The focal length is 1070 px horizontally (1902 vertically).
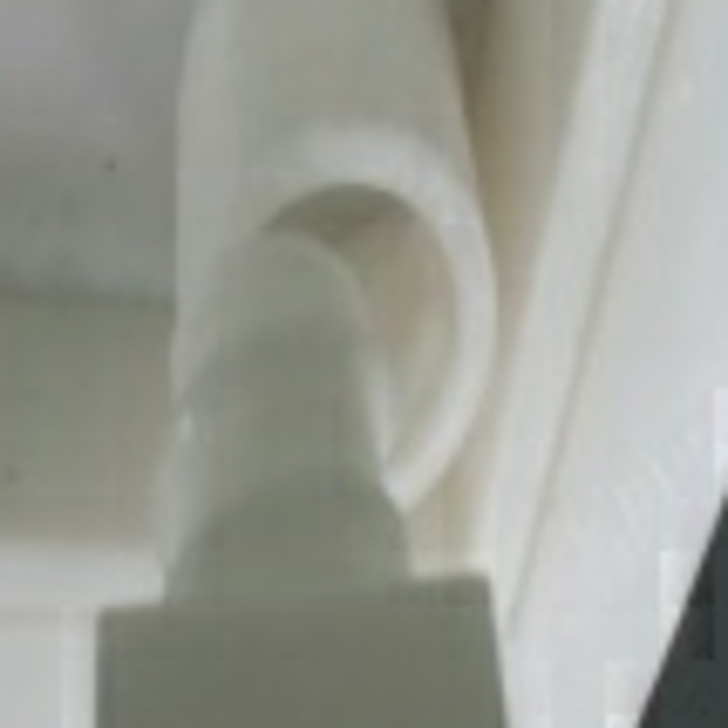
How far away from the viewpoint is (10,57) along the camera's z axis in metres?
0.123

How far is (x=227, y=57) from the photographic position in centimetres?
11.3

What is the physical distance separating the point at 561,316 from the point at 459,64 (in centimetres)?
2.3

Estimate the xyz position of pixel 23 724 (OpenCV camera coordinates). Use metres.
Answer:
(-0.043, 0.025, 0.130)

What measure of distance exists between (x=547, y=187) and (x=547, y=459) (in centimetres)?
2.1

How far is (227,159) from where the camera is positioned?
10.5 cm

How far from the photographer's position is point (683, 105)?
0.106 m

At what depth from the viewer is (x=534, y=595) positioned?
13.2 centimetres

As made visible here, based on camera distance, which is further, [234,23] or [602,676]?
[602,676]

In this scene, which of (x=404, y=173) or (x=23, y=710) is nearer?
(x=404, y=173)

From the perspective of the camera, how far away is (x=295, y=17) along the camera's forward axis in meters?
0.110

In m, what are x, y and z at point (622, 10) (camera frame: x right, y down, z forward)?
(0.023, -0.018, 0.101)

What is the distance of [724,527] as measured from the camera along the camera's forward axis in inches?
6.94

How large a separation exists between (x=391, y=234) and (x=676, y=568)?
41 millimetres

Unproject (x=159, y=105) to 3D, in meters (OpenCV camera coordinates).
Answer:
(-0.024, -0.017, 0.127)

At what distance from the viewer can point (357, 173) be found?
103mm

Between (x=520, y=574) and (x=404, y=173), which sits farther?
(x=520, y=574)

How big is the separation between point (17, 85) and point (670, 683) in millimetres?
125

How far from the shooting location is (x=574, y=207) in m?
0.109
